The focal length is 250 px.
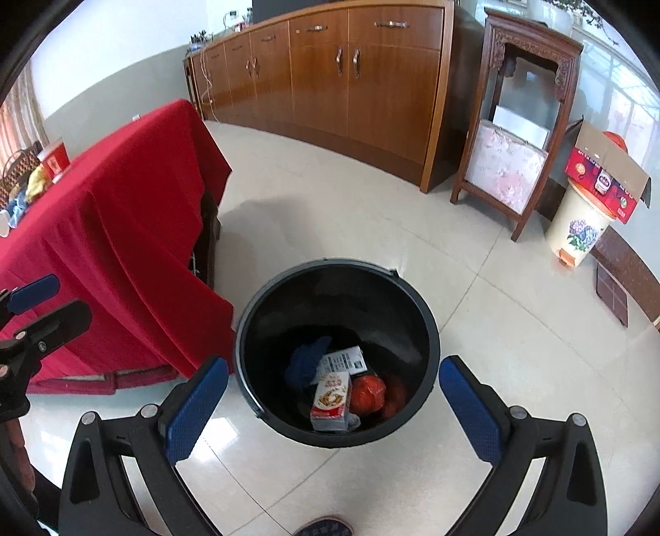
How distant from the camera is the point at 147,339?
0.958ft

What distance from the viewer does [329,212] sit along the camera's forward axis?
818mm

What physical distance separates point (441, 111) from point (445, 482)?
100.3 cm

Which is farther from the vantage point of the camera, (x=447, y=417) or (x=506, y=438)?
(x=447, y=417)

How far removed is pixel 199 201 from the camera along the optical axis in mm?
502

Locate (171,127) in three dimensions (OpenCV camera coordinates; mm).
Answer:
(-318, -309, 349)

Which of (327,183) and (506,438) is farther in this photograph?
(327,183)

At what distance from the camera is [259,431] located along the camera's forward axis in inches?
16.37

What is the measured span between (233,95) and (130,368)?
181.6cm

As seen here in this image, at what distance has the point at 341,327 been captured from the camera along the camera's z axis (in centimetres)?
46.6

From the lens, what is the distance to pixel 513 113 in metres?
0.59

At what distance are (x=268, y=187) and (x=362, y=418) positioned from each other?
0.88m

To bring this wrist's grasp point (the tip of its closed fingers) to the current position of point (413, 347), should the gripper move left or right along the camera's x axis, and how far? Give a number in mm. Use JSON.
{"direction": "right", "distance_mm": 109}

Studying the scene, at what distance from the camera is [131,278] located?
8.40 inches

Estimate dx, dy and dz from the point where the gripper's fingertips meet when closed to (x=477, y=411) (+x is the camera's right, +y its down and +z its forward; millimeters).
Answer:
(50, 9, -58)

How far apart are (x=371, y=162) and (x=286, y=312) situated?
888 millimetres

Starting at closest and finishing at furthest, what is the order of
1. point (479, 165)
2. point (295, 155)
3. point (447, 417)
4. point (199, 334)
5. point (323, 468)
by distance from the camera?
point (199, 334), point (323, 468), point (447, 417), point (479, 165), point (295, 155)

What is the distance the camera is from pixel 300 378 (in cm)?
42.4

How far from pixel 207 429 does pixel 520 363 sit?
0.73 m

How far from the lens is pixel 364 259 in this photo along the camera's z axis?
68.4 cm

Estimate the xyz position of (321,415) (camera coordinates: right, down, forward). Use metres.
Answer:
(-0.017, 0.187, 0.328)

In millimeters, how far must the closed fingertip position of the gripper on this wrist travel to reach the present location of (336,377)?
305

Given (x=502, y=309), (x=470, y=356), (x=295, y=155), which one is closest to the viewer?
(x=470, y=356)

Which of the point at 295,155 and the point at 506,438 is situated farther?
the point at 295,155

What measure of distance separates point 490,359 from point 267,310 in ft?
1.66

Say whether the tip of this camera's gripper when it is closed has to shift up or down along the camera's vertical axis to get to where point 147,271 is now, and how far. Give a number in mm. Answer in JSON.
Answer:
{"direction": "up", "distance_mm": 52}

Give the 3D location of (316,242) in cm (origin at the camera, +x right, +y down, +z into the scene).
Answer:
(-5.0, -12.2, 72.6)
